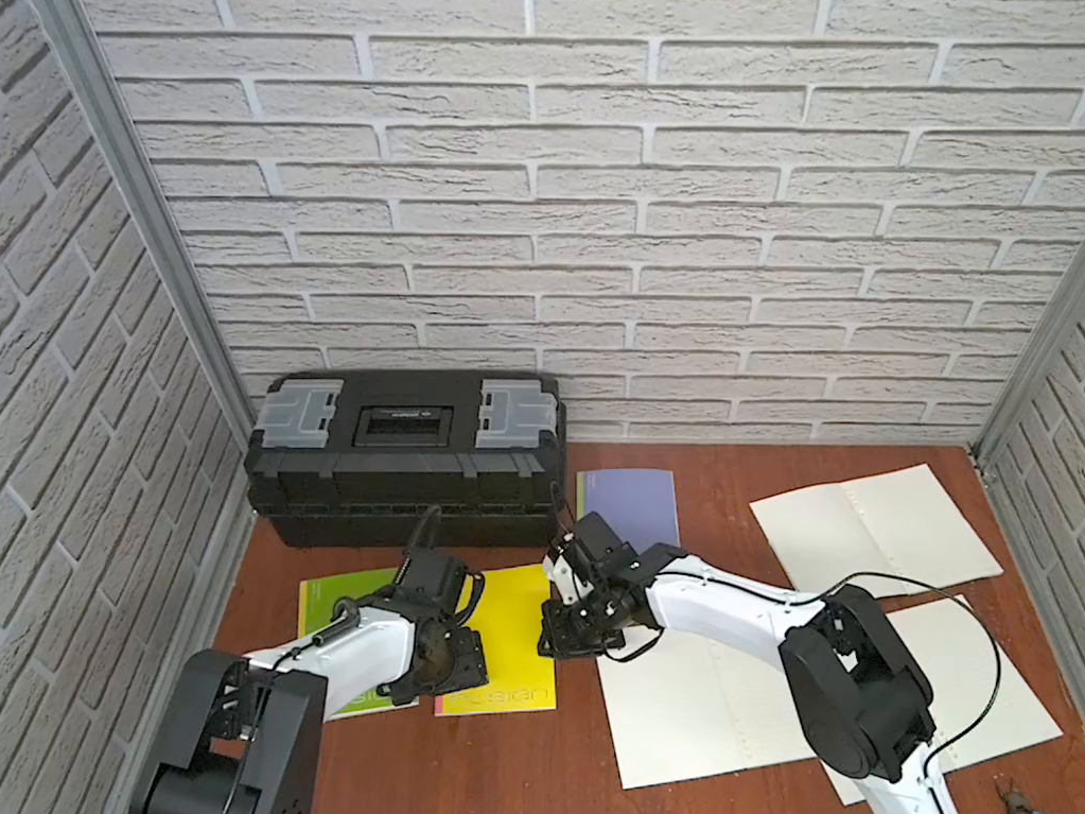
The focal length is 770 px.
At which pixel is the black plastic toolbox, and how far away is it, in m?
(347, 457), 0.971 m
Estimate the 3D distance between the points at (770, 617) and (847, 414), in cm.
70.8
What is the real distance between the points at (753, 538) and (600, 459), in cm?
27.2
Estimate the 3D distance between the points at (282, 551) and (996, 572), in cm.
100.8
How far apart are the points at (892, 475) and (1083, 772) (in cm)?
47.8
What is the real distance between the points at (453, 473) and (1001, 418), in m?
0.853
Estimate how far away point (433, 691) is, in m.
0.862
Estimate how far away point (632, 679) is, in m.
0.975
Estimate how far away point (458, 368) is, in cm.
115.6
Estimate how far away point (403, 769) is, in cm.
89.9
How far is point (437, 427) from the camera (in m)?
0.998
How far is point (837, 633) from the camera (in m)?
0.634
